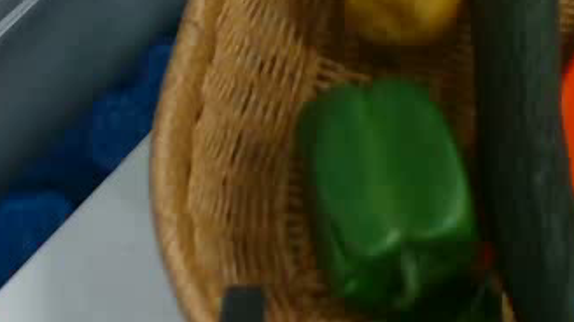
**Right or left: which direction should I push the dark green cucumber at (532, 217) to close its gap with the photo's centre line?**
Left

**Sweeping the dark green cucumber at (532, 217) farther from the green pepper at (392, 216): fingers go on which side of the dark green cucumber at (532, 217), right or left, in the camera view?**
Left

